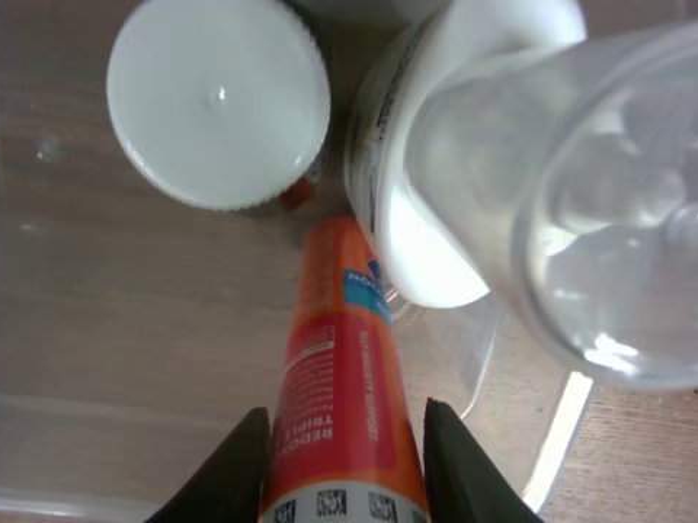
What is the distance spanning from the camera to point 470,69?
0.07m

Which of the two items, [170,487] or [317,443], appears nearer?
[317,443]

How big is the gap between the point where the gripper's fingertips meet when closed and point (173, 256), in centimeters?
12.0

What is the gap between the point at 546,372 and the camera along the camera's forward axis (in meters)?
0.21

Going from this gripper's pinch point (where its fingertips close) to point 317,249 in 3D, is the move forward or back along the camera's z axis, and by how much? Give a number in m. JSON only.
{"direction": "forward", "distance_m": 0.058}

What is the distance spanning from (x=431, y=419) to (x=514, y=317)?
0.427 ft

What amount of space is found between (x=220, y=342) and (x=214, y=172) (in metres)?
0.15

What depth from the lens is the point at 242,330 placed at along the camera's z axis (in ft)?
0.66

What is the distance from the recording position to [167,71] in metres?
0.06

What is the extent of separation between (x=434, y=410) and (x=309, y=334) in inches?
1.23

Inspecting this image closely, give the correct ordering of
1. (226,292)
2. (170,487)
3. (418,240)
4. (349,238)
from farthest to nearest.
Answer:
1. (170,487)
2. (226,292)
3. (349,238)
4. (418,240)

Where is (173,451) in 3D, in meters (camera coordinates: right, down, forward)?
(-0.082, 0.089, 0.217)

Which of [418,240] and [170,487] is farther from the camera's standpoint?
[170,487]

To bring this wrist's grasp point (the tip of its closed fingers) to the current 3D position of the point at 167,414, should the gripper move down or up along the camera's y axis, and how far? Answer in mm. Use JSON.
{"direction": "down", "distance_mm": 35}

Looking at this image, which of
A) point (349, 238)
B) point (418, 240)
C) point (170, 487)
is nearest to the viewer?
point (418, 240)

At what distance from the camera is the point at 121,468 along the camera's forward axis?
219mm

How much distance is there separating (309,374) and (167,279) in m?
0.12

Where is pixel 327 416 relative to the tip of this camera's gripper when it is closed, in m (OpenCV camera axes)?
(0.001, -0.008, -0.013)

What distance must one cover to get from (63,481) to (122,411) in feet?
0.17

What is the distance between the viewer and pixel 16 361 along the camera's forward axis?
198 mm

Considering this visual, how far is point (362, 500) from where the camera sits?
0.07 metres

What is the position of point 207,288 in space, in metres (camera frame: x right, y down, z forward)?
(-0.059, 0.011, 0.193)

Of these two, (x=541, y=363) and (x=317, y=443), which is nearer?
(x=317, y=443)

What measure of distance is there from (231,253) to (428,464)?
12.9 centimetres

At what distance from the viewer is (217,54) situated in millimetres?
59

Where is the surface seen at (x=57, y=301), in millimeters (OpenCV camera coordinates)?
(-122, 17, 191)

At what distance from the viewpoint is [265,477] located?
7.8 centimetres
